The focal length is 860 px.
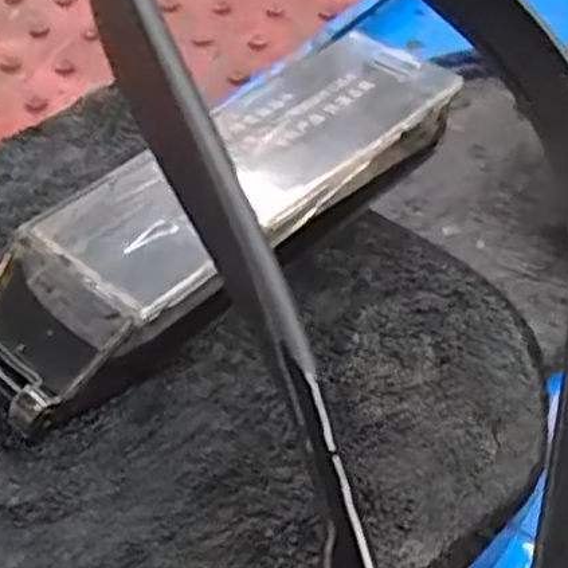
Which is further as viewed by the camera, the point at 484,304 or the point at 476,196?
the point at 476,196

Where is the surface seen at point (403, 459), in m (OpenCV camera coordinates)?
(0.025, 0.037, 0.181)

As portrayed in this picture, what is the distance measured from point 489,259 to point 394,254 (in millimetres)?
85

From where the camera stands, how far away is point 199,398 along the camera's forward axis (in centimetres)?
19.4

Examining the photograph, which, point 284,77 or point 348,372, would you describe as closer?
point 348,372

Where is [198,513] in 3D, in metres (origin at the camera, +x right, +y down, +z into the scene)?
(-0.017, 0.046, 0.173)

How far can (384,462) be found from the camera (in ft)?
0.591

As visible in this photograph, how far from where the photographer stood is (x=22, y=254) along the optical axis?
0.666 feet

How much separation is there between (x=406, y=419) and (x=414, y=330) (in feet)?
0.089

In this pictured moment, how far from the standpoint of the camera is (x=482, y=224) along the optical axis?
30.9 centimetres

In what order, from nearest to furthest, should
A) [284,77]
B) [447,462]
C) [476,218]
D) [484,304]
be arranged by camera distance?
[447,462] → [484,304] → [284,77] → [476,218]

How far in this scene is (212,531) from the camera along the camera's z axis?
169mm

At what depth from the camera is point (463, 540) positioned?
0.175m

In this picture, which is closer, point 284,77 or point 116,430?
point 116,430

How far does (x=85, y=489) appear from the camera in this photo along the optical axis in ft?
0.591

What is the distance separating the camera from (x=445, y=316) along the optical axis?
209 mm

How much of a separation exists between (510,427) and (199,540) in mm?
74

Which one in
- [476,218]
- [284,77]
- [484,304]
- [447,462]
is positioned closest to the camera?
[447,462]

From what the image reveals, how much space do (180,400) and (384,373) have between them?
4.6 cm

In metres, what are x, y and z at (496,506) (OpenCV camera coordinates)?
(0.045, 0.048, 0.181)

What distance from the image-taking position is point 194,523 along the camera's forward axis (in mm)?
172

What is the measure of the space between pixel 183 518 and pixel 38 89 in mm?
306
